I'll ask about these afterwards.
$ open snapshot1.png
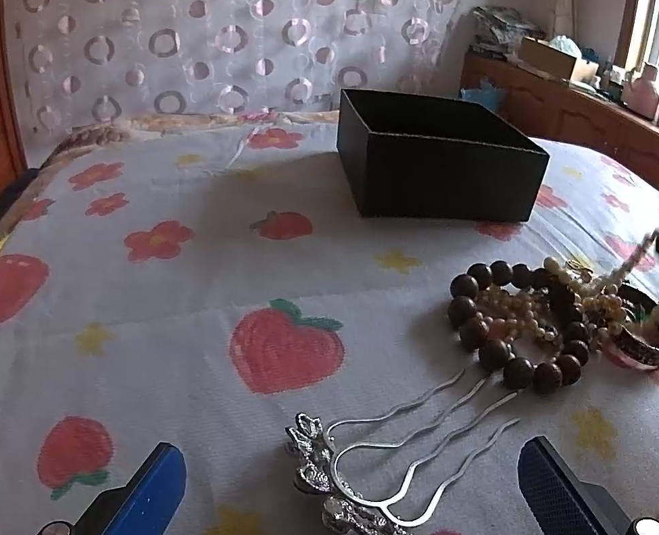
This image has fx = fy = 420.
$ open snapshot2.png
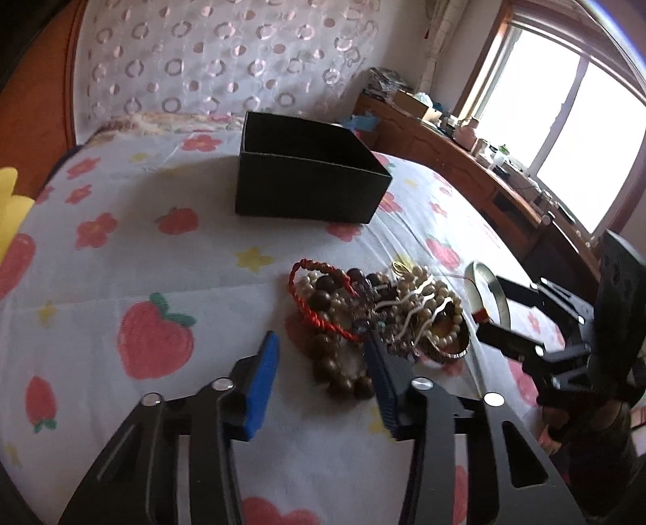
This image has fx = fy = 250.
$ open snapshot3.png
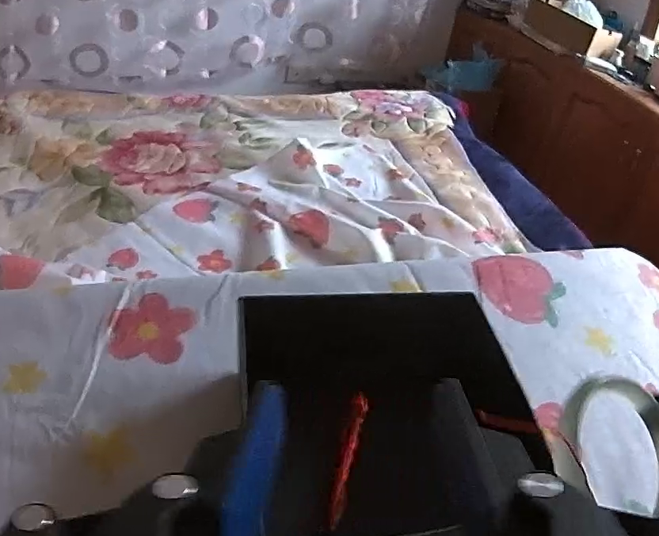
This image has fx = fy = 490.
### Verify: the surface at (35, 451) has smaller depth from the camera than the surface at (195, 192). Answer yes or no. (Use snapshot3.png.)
Yes

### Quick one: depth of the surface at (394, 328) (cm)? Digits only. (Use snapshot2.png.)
14.2

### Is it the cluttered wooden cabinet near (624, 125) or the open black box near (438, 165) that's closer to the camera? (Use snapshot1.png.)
open black box

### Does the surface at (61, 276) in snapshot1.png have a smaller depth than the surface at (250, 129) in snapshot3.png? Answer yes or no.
Yes

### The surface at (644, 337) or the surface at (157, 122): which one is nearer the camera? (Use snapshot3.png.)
surface at (644, 337)

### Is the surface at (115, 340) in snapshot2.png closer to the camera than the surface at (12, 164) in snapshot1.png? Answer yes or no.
Yes

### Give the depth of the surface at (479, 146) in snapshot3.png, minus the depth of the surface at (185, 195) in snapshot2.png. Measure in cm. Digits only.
100.5

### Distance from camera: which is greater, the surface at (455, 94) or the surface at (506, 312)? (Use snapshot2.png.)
surface at (455, 94)

